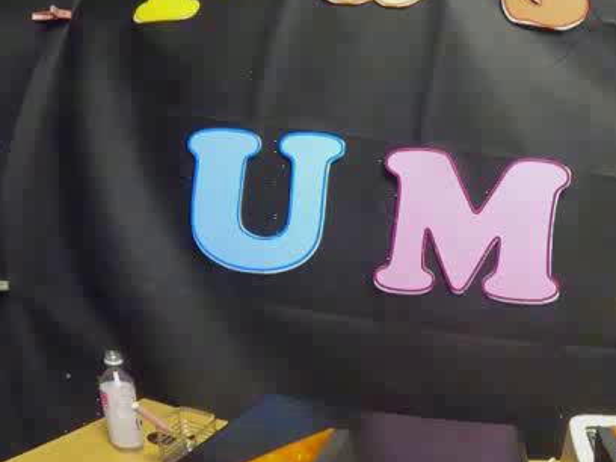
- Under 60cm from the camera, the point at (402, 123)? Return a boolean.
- False
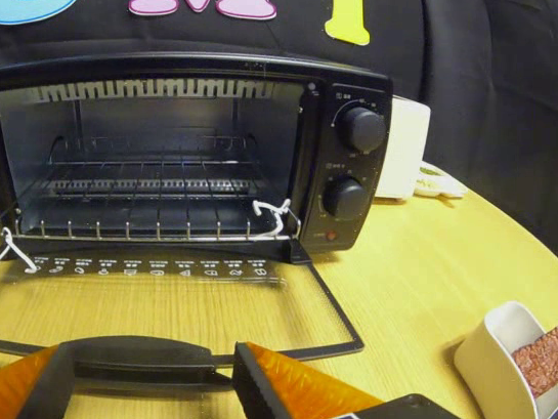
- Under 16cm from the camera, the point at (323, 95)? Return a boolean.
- False
